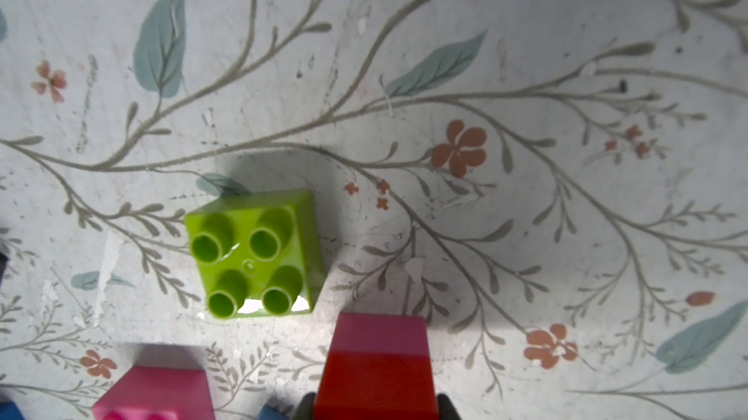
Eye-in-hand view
If a cloth is pulled across the picture starting from the left edge, which gets covered first: the green brick at x=254, y=255 or the red brick at x=376, y=419? the green brick
Which side edge of the image is the green brick at x=254, y=255 not nearer to than the red brick at x=376, y=419, right or left? right
